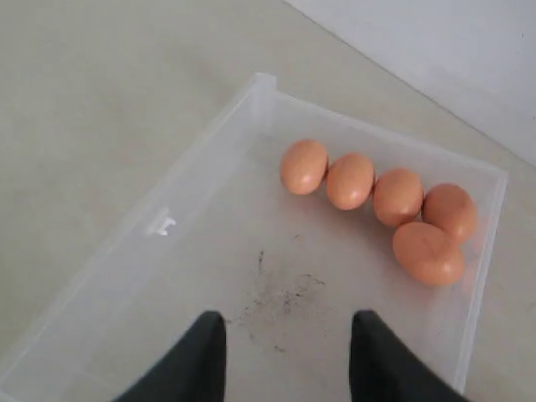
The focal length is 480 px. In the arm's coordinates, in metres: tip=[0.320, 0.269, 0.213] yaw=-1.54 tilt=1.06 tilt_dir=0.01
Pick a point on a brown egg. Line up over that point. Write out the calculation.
Brown egg: at (426, 251)
Where the gripper would land: below the picture
Error right in the picture ≈ 0.111 m
Error up in the picture ≈ 0.165 m
Picture right, in the arm's axes = (cos(yaw), sin(yaw)) = (cos(-1.54), sin(-1.54)) = (0.031, -1.000)
Picture up, in the arm's axes = (-sin(yaw), cos(yaw)) = (1.000, 0.031)
Move = error right × picture right + error up × picture up = 0.111 × (0.031, -1.000) + 0.165 × (1.000, 0.031) = (0.168, -0.106) m
New position = tip + move = (0.320, 0.269) + (0.168, -0.106) = (0.488, 0.163) m
Distance to move = √(0.168² + (-0.106)²) = 0.199 m
Already lined up (within 0.02 m)? 0.199 ≥ 0.02, so no
